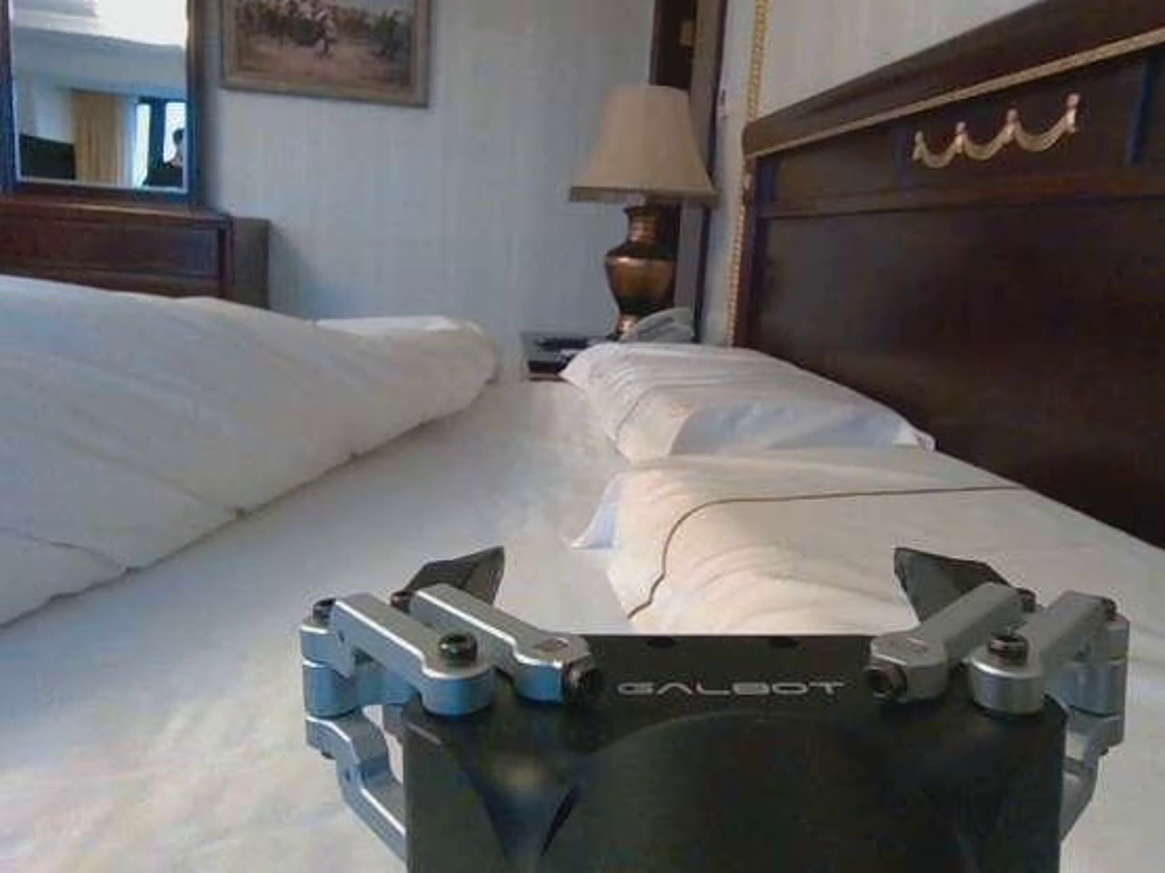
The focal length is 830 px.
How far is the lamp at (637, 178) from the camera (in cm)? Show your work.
Actual span ≈ 58.4 cm
Opposite edges: (613, 91), (669, 289)
Span in pixels = √((669 - 613)² + (289 - 91)²) = 206 px
Distance = focal length × actual span / span in pixels = 830 × 58.4 / 206 = 235.3 cm
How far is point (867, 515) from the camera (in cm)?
66.9
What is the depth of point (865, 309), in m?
1.377
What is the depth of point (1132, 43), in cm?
79.2
